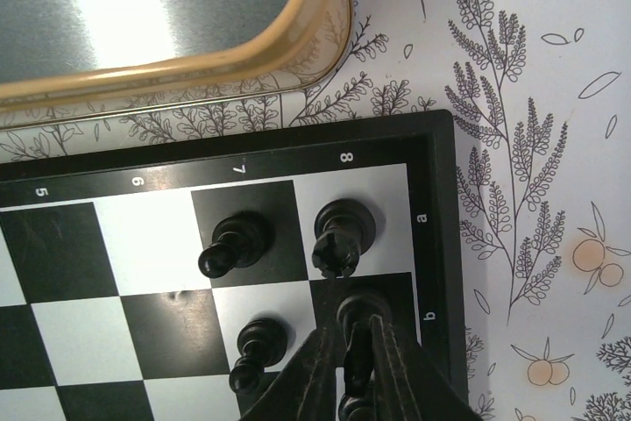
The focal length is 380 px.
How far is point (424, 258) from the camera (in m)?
0.11
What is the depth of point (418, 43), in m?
0.11
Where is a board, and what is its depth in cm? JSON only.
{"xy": [111, 326], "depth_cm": 12.5}
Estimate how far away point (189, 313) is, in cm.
12.2
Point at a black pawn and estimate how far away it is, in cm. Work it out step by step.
Pixel: (261, 338)
Edge pixels: (251, 393), (267, 318)
Apparent size = √((267 − 251)² + (393 − 318)²) = 77 px
Physical size ≈ 2.3 cm
Distance = focal length × physical size ÷ apparent size = 380 × 2.3 ÷ 77 = 11.4 cm
